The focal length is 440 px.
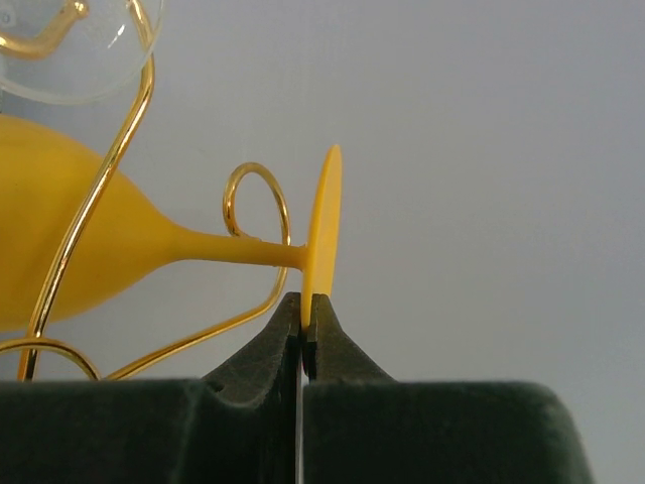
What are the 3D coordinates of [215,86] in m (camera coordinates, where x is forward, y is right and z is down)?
(0.369, -0.090, -0.131)

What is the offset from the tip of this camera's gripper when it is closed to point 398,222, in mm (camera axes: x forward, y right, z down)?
(158, 57, -34)

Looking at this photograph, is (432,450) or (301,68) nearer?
(432,450)

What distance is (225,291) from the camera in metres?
0.36

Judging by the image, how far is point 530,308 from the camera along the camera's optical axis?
27.3cm

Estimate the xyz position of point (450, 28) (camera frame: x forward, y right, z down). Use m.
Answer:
(0.298, 0.088, -0.146)

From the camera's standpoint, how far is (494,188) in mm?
284

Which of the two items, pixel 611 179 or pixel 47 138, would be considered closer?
pixel 47 138

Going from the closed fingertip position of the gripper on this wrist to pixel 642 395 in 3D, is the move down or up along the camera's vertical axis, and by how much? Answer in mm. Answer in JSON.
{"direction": "down", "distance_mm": 69}

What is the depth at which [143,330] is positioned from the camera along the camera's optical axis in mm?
384

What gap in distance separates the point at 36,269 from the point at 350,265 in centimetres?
22.2

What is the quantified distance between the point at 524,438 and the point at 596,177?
0.927ft

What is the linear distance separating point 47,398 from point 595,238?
295 mm

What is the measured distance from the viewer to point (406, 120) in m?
0.31

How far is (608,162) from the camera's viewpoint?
260 mm

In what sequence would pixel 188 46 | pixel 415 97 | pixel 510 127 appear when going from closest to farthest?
pixel 510 127 < pixel 415 97 < pixel 188 46

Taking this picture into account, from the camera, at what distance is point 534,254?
0.27 m

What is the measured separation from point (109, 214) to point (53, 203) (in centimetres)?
1.4

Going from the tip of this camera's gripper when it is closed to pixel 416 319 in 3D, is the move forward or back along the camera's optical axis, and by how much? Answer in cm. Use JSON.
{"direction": "forward", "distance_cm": 15.0}

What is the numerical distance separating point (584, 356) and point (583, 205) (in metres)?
0.09

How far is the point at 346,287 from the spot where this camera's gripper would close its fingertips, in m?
0.17

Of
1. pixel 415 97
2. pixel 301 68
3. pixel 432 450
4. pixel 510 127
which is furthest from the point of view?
pixel 301 68

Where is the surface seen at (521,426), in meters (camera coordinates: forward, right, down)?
(0.031, 0.014, 0.013)

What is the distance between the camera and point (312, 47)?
33.7cm

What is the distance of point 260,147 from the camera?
0.35m

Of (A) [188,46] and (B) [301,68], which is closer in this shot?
(B) [301,68]

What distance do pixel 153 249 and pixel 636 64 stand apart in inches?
11.41
